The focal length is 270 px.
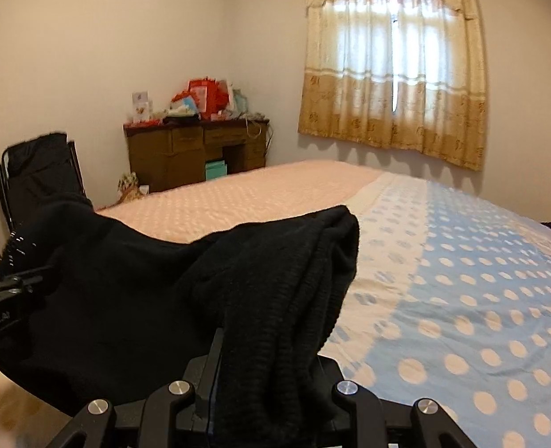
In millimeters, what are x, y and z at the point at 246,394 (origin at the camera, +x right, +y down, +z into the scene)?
(-8, 48, 66)

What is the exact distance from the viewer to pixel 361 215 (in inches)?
23.00

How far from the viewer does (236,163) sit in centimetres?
234.3

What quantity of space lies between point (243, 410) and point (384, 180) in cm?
109.9

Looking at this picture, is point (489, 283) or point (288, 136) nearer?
point (489, 283)

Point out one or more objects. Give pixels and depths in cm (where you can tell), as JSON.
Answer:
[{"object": "curtained window", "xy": [394, 61]}, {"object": "pants", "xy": [292, 296], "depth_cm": 9.3}]

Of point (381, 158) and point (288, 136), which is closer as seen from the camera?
point (381, 158)

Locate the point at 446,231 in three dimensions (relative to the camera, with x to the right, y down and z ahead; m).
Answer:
(0.401, 0.003, 0.552)

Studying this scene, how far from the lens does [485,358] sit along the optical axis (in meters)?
0.204

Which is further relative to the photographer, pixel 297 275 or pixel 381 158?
pixel 381 158

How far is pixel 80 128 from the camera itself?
1.492 metres

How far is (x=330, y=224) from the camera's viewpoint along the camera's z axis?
12.6 cm

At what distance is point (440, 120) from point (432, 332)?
1.986 meters

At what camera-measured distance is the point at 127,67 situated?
5.407ft

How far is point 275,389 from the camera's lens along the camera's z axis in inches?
2.74

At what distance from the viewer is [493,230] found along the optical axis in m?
0.614

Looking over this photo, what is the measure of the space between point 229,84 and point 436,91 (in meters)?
1.758

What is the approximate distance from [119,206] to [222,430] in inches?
23.22
